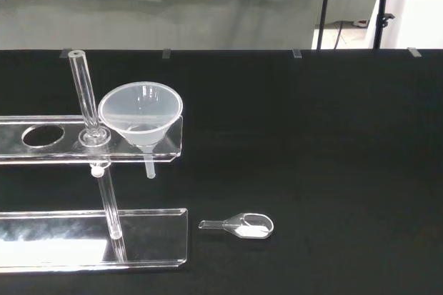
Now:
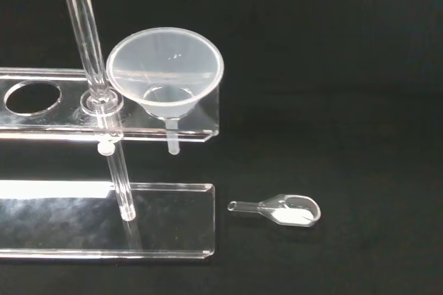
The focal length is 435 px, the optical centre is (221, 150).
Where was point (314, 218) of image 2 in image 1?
[268, 231]
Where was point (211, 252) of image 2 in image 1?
[184, 260]
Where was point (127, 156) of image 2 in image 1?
[115, 186]
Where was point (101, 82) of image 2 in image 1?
[95, 123]
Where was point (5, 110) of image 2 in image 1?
[22, 144]
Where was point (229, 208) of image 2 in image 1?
[199, 226]
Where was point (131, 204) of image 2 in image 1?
[118, 225]
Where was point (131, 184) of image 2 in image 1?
[119, 211]
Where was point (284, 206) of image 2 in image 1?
[246, 224]
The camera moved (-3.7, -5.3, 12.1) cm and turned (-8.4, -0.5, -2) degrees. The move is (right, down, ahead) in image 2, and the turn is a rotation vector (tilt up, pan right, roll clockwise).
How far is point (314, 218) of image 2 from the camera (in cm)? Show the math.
Same point in image 1: (268, 231)
Lens distortion: small
Without the rotation = (268, 231) rotated by (8.4, 0.5, 2) degrees = (269, 168)
Shift in y = 168 - 218 = -50 px
Pixels from centre = 168 - 150 = 18 px
Depth = (focal length × move down - pixels from centre × move ahead) / shift = (435 × (-5.3) - 18 × 12.1) / (-50) = (-2305.5 - 217.8) / (-50) = -2523.3 / (-50) = 50.5 cm
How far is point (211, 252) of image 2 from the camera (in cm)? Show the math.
Same point in image 1: (184, 260)
Lens distortion: small
Without the rotation = (184, 260) rotated by (8.4, 0.5, 2) degrees = (186, 193)
Shift in y = 193 - 252 = -59 px
Pixels from centre = 193 - 150 = 43 px
Depth = (focal length × move down - pixels from centre × move ahead) / shift = (435 × (-5.3) - 43 × 12.1) / (-59) = (-2305.5 - 520.3) / (-59) = -2825.8 / (-59) = 47.9 cm
